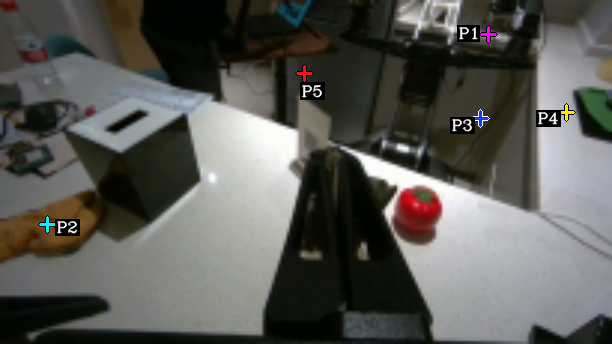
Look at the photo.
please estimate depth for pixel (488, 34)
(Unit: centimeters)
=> 126.1 centimetres
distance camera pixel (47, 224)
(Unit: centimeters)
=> 48.8 centimetres
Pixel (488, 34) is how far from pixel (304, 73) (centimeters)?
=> 95.3 centimetres
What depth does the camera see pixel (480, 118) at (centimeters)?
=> 161.0 centimetres
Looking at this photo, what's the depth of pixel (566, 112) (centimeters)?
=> 86.5 centimetres
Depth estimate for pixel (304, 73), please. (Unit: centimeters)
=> 182.8 centimetres
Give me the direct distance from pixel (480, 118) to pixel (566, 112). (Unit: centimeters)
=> 77.4 centimetres
